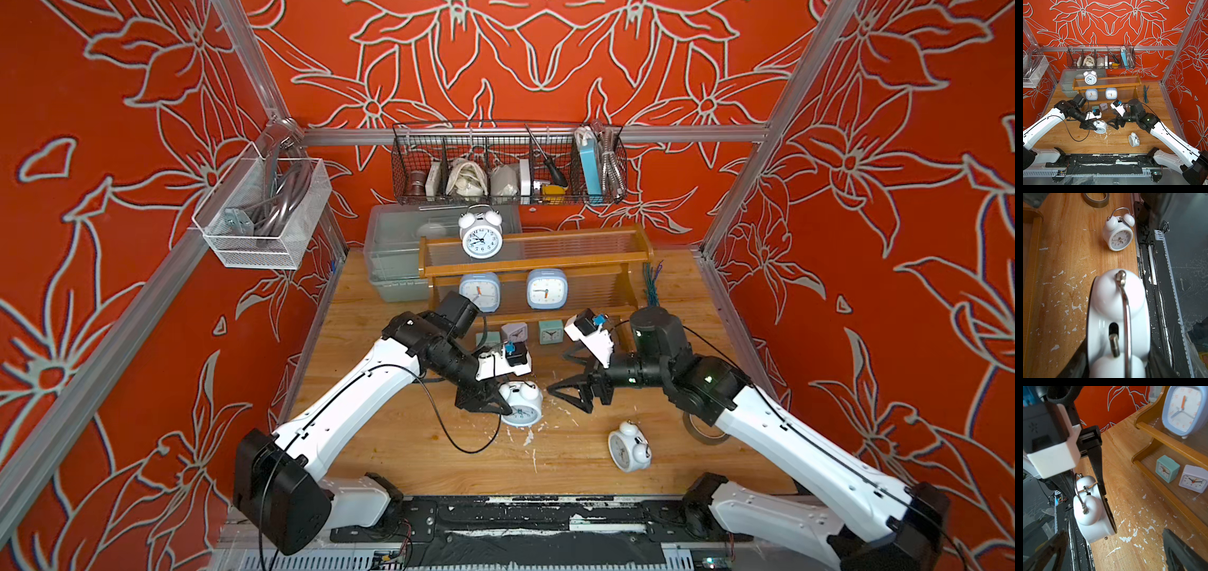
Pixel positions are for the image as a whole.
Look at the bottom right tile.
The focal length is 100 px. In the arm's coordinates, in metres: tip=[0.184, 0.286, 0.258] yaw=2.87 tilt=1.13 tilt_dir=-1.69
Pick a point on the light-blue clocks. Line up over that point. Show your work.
Light-blue clocks: at (1182, 409)
Going straight down, the gripper lands at: (1141, 551)
Error right in the image ≈ 0.139 m
Error up in the image ≈ 0.221 m
Image right, in the arm's axes = (cos(yaw), sin(yaw)) = (cos(2.87), sin(2.87)) = (-0.963, 0.268)
Image up, in the arm's axes = (-sin(yaw), cos(yaw)) = (-0.268, -0.963)
Move = error right × image right + error up × image up = 0.139 × (-0.963, 0.268) + 0.221 × (-0.268, -0.963) = (-0.193, -0.176) m
New position = tip + move = (0.184, 0.286) + (-0.193, -0.176) = (-0.009, 0.110) m
Distance to move = √((-0.193)² + (-0.176)²) = 0.261 m
Lined up before the move (within 0.02 m)? 0.261 ≥ 0.02, so no
